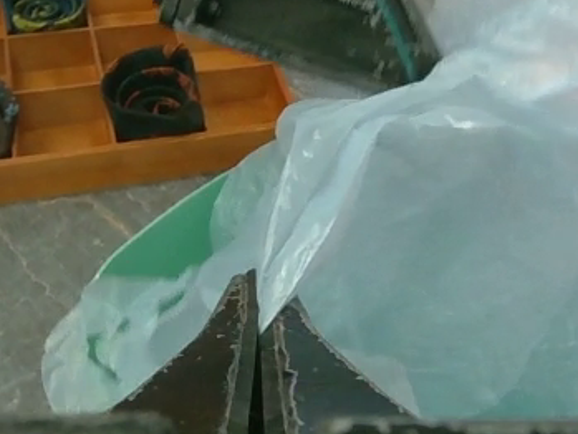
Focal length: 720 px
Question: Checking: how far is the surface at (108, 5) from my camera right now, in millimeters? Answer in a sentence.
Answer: In camera coordinates, the surface at (108, 5) has a depth of 779 millimeters.

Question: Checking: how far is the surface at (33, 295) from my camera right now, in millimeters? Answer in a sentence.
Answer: In camera coordinates, the surface at (33, 295) has a depth of 566 millimeters.

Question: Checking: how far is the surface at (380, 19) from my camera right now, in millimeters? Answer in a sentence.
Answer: In camera coordinates, the surface at (380, 19) has a depth of 204 millimeters.

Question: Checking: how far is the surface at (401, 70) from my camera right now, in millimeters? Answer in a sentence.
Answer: In camera coordinates, the surface at (401, 70) has a depth of 209 millimeters.

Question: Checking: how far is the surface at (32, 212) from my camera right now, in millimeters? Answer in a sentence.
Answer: In camera coordinates, the surface at (32, 212) has a depth of 617 millimeters.

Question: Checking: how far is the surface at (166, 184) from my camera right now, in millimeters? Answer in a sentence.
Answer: In camera coordinates, the surface at (166, 184) has a depth of 655 millimeters.

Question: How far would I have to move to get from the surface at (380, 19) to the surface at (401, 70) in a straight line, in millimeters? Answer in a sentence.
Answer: The distance of the surface at (380, 19) from the surface at (401, 70) is about 16 millimeters.

